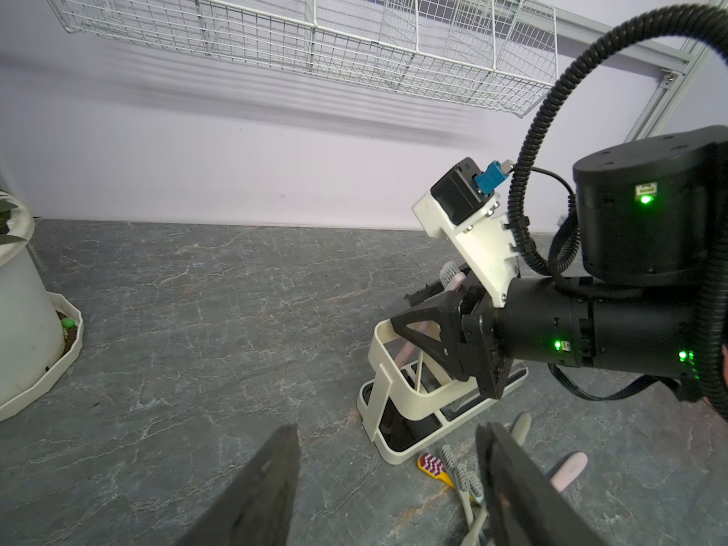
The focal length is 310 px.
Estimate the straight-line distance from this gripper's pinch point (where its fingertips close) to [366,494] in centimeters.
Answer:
23.7

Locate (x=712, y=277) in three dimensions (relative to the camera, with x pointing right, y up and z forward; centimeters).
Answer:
(14.9, -0.2, 12.1)

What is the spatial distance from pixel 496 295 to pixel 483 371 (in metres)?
0.050

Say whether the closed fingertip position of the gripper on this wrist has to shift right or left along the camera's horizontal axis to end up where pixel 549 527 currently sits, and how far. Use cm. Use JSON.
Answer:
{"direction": "right", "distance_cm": 3.0}

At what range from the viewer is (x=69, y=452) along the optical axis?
281 mm

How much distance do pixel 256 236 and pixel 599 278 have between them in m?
0.508

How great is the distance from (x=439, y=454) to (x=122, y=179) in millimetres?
604

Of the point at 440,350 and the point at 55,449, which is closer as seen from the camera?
the point at 440,350

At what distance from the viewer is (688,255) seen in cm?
12.8

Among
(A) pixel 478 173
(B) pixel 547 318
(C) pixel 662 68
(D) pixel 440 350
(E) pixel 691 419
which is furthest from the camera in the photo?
(C) pixel 662 68

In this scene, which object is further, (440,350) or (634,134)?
(634,134)

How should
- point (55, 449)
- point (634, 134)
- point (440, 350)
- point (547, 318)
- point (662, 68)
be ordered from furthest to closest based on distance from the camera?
point (634, 134)
point (662, 68)
point (55, 449)
point (440, 350)
point (547, 318)

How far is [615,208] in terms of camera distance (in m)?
0.135

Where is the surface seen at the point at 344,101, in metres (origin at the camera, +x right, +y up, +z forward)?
(-0.032, 0.274, 0.524)

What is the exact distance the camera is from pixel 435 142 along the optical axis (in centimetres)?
59.8

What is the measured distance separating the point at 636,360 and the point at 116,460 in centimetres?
39.2

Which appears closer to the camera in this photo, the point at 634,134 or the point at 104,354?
the point at 104,354

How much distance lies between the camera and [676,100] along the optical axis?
0.607 m

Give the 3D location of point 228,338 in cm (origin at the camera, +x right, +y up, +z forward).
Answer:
(-16.5, -7.5, 38.9)

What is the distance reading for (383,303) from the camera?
47.7 centimetres

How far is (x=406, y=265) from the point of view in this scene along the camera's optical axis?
559mm

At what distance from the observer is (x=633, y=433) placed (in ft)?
1.216

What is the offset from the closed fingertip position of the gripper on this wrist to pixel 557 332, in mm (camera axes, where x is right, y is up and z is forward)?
(108, 17, 78)

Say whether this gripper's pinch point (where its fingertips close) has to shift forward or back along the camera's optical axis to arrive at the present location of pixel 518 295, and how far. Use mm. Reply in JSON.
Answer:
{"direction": "forward", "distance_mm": 100}

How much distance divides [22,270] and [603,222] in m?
0.448

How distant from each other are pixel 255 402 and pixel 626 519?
0.397 metres

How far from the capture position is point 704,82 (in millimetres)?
571
